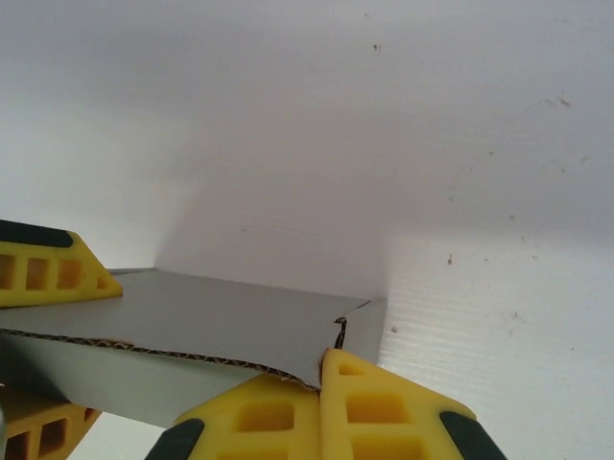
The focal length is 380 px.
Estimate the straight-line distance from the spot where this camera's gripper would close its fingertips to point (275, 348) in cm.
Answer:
1.1

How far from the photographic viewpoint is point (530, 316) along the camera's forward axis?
183mm

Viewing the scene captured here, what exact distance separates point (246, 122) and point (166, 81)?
2.69 inches

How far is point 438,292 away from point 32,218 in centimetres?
29.0

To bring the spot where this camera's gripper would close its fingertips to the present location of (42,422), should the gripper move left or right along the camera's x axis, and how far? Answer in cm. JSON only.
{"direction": "left", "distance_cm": 8.6}

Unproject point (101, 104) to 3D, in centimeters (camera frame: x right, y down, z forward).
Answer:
(-14.9, -8.9, 26.6)

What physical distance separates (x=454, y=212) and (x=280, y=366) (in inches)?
5.78

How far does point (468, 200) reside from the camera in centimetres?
19.4

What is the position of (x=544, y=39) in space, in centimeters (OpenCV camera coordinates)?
(11.9, -9.6, 18.8)

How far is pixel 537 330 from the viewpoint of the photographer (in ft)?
0.597

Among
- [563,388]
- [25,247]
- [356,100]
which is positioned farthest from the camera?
[356,100]

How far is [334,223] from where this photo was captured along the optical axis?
0.214 meters

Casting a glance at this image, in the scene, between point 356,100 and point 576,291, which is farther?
point 356,100

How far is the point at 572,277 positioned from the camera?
0.179 metres

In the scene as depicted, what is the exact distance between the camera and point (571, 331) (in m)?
0.178

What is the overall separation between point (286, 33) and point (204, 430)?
0.745ft

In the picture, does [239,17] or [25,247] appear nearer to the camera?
[25,247]

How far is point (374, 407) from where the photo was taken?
7.2 cm

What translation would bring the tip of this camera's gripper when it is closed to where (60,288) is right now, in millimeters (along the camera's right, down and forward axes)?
(-88, -15, 37)

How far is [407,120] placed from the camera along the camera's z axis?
0.674 feet

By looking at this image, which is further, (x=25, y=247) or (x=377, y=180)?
(x=377, y=180)

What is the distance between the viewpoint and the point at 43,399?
123mm

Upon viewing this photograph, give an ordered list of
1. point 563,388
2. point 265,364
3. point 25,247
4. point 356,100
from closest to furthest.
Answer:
point 265,364 → point 25,247 → point 563,388 → point 356,100

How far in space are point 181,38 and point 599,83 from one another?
0.799 feet

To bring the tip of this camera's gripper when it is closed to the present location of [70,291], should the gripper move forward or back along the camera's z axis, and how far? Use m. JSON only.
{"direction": "forward", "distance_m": 0.040}

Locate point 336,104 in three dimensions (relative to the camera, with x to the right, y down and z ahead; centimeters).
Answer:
(1.6, -7.2, 21.7)

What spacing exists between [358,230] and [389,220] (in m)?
0.018
